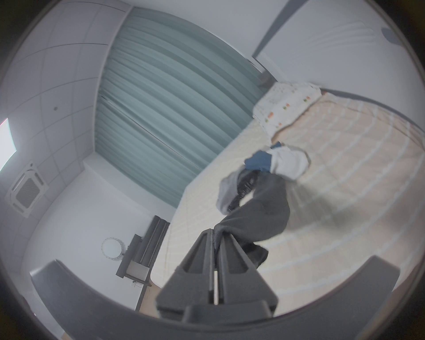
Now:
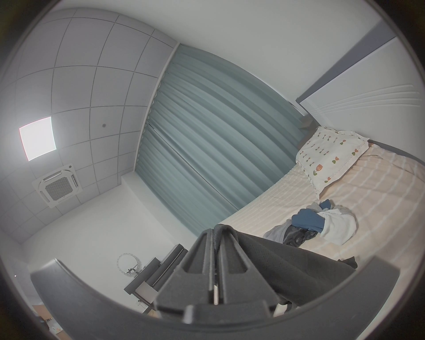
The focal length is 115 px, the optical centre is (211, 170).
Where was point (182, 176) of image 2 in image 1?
[144, 145]
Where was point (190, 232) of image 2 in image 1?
[163, 202]
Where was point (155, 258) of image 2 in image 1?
[135, 235]
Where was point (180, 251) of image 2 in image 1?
[157, 222]
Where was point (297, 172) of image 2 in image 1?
[253, 125]
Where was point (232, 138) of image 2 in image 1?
[189, 98]
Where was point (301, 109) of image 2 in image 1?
[258, 65]
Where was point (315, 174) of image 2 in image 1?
[266, 121]
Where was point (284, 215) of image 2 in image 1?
[241, 164]
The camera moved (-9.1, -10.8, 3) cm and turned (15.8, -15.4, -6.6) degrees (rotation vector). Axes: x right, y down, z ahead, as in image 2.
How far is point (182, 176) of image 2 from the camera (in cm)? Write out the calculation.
Match in image 1: (144, 145)
Lens distortion: too large to triangulate
Depth: about 223.2 cm
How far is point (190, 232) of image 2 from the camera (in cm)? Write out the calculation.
Match in image 1: (163, 202)
Lens distortion: too large to triangulate
Depth: about 281.7 cm
